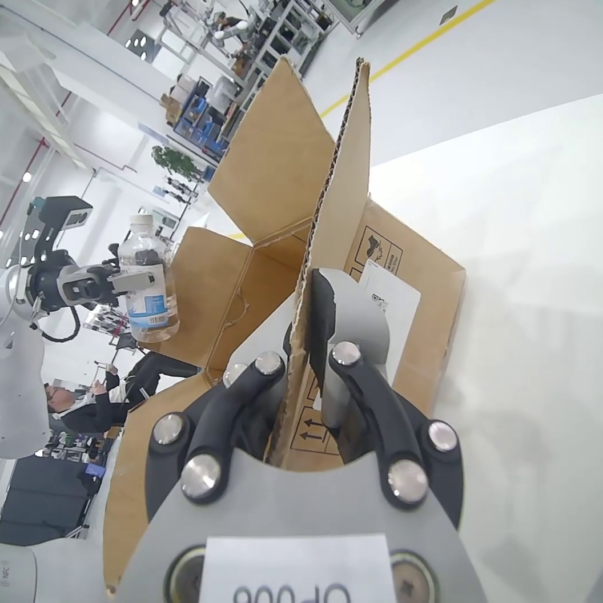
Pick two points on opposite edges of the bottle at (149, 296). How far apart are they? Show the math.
Real size ≈ 17.7 cm
Edges: (137, 215), (157, 341)
Apparent size = √((157 - 137)² + (341 - 215)²) = 128 px
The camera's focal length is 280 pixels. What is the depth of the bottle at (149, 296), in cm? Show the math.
Distance = focal length × real size / apparent size = 280 × 17.7 / 128 = 38.7 cm
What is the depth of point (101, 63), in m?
3.233
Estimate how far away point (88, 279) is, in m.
0.348
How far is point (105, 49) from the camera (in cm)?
318.2
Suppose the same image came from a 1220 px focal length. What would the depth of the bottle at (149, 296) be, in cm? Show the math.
Distance = focal length × real size / apparent size = 1220 × 17.7 / 128 = 168.7 cm
